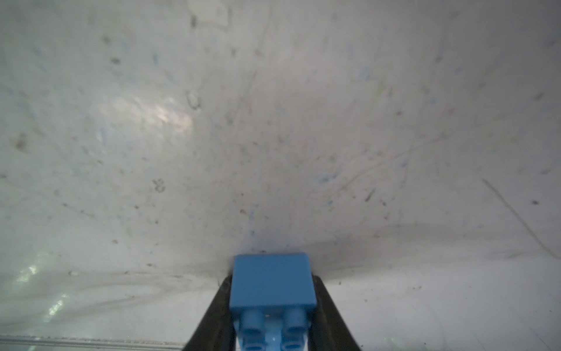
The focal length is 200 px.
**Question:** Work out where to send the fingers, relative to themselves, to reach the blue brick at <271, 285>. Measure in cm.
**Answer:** left: 0.1 cm / up: 1.9 cm / back: 1.3 cm

